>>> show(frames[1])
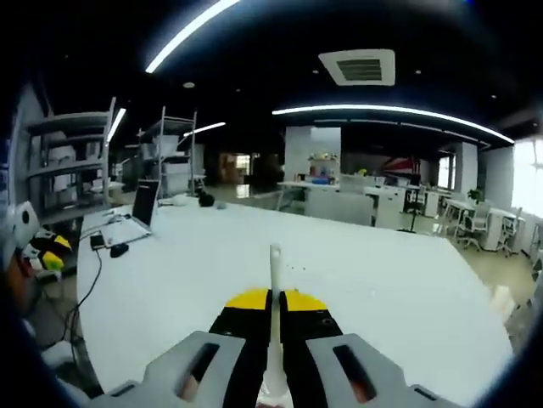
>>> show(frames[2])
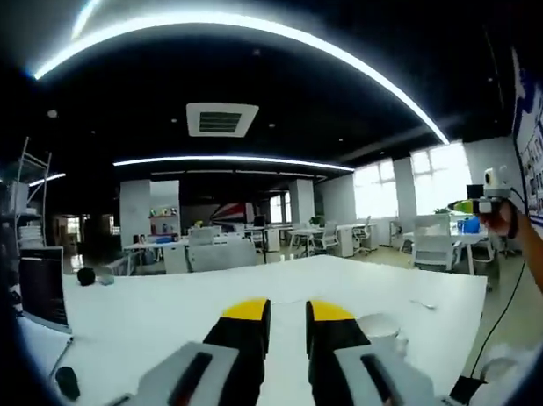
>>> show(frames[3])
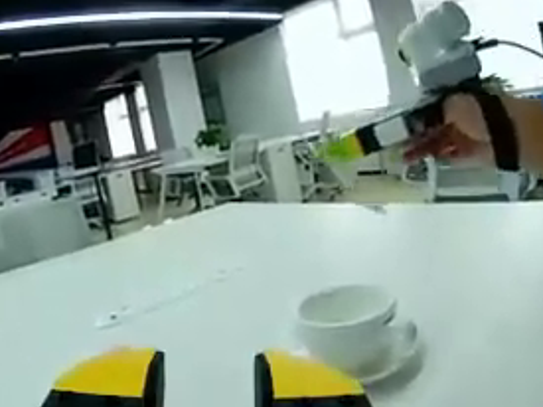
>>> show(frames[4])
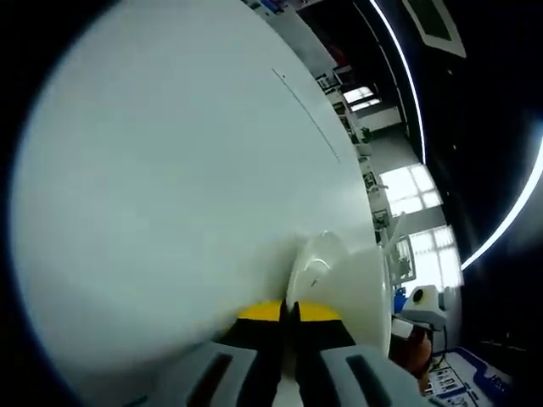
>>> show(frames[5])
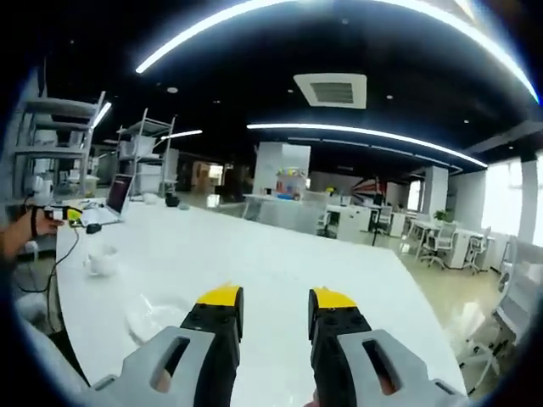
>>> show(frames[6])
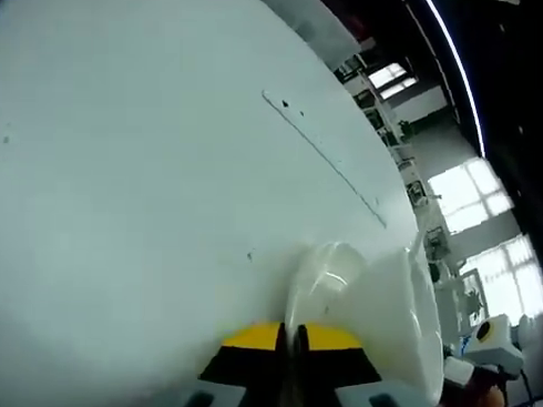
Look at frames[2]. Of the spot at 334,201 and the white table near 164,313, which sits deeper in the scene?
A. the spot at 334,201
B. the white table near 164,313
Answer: A
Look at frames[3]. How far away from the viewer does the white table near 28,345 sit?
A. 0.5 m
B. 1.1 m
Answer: A
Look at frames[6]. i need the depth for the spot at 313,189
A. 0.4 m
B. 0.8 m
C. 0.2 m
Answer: C
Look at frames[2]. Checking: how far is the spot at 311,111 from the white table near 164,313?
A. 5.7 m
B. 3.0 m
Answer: B
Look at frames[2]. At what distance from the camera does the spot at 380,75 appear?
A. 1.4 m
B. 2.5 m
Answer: A
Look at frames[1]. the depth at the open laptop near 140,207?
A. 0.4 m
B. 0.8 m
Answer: B
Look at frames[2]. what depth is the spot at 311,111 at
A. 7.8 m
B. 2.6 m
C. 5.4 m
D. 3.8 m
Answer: B
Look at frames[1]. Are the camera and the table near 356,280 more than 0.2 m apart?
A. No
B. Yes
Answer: B
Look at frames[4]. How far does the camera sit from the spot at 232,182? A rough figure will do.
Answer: 0.1 m
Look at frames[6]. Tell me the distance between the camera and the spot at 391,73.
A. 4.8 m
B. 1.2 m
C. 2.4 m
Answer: A
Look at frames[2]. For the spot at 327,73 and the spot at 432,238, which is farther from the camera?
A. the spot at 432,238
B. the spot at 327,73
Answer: B
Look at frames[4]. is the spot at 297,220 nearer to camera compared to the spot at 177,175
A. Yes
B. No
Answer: B
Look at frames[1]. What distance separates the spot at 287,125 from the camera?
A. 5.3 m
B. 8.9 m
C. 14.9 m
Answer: A
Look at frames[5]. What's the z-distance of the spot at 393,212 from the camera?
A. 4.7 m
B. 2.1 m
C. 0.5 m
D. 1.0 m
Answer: A
